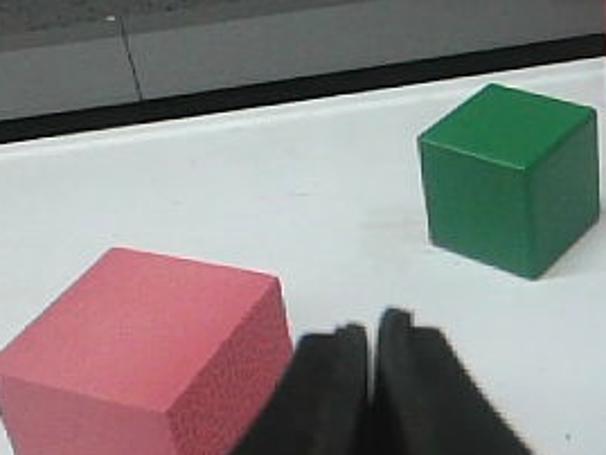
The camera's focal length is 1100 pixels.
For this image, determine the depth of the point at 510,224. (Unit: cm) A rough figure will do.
about 39 cm
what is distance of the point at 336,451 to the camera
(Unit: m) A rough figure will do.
about 0.10 m
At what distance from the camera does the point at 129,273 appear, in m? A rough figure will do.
about 0.34 m
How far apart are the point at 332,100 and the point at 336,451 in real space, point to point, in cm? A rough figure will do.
about 46 cm
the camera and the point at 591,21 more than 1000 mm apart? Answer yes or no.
no
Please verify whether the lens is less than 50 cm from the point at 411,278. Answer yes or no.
yes
